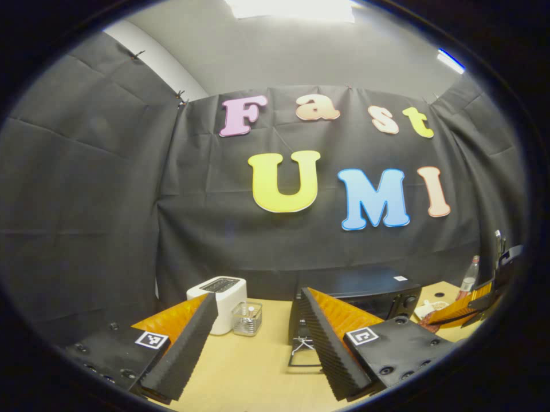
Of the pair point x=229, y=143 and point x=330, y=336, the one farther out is point x=229, y=143.
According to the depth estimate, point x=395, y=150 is 84.9 centimetres from the camera.
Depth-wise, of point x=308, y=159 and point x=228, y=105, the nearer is point x=308, y=159.
